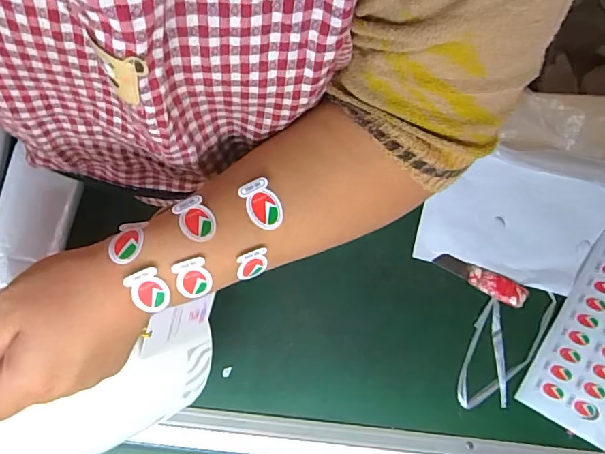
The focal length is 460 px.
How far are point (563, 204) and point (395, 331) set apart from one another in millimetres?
261

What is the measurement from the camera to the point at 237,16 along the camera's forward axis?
199mm

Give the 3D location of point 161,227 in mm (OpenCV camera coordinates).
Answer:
(-79, 0, 248)

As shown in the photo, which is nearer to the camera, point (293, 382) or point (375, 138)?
point (375, 138)

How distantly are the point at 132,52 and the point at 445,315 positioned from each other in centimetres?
47.9

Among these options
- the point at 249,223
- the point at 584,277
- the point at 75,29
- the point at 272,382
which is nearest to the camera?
the point at 75,29

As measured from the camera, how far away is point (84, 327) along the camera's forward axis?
0.227m

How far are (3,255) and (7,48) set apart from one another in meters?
0.307

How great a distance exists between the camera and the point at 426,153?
26.8 centimetres

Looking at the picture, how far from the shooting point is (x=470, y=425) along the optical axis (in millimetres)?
529

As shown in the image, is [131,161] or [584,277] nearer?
[131,161]

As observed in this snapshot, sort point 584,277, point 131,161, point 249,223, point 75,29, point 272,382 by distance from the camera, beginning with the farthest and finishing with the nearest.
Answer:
point 584,277 → point 272,382 → point 131,161 → point 249,223 → point 75,29

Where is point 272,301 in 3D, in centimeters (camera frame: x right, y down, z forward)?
(-3.7, 8.7, 53.4)

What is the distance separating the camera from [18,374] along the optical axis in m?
0.217

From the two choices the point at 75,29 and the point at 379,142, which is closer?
the point at 75,29

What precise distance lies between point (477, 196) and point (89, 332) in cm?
47.9

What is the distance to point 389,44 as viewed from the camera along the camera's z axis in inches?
8.91

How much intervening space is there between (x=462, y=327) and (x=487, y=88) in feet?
1.237

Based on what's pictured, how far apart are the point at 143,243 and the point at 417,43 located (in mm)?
170

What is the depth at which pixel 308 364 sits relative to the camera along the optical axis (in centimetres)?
52.2

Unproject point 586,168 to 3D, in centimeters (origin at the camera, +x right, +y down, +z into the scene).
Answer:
(33.7, -7.0, 58.1)

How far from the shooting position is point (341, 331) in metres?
0.539

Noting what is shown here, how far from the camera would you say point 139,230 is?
9.79 inches
